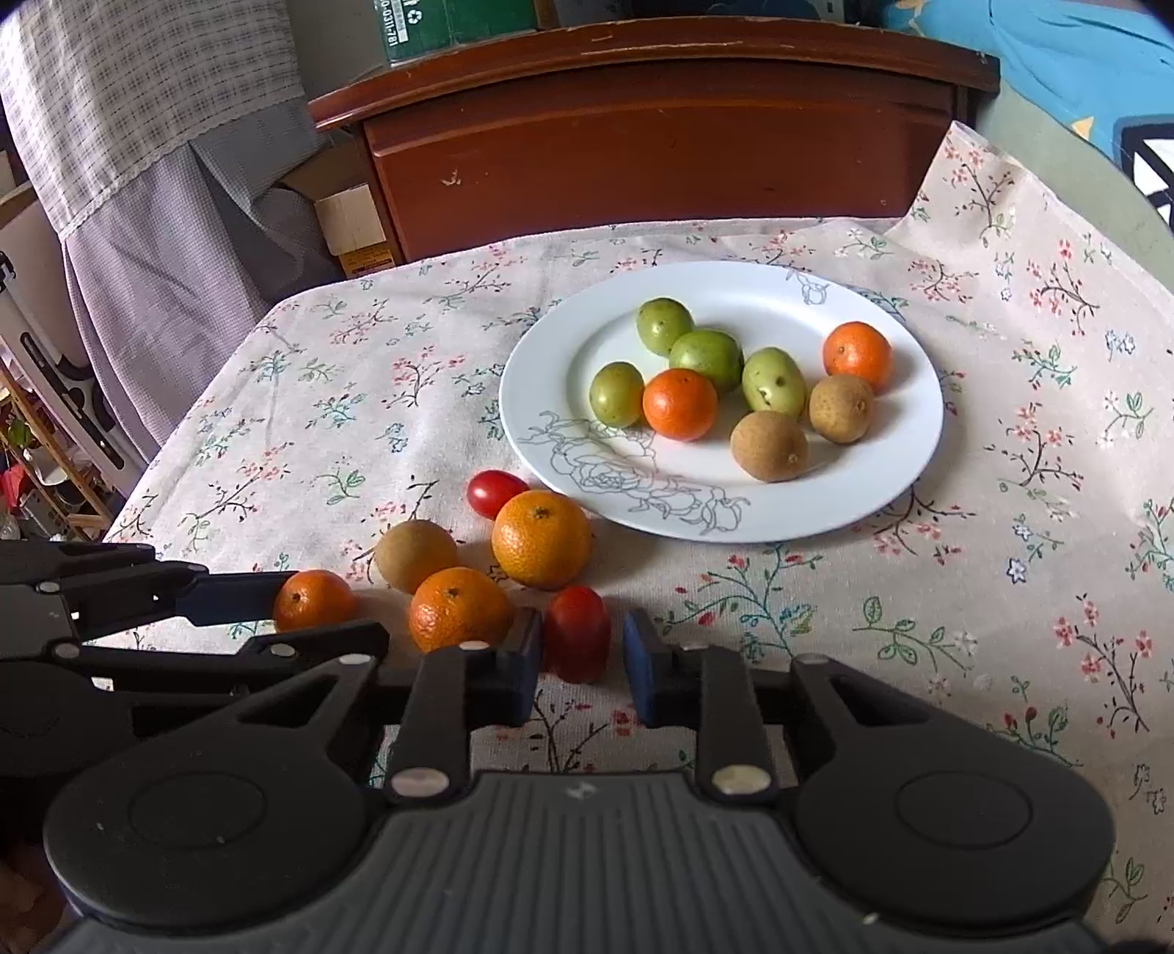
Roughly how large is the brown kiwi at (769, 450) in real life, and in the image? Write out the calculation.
Physical size ≈ 2.6 cm
Edge pixels: (769, 410), (769, 481)
Size in the image = 481 − 410 = 71 px
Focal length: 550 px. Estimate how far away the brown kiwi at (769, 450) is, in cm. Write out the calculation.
Depth = focal length × physical size / size in the image = 550 × 2.6 / 71 = 20.1 cm
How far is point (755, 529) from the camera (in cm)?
17.5
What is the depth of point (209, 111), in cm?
36.7
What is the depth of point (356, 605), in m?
0.182
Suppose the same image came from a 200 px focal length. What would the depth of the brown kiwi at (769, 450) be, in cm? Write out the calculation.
Depth = focal length × physical size / size in the image = 200 × 2.6 / 71 = 7.3 cm
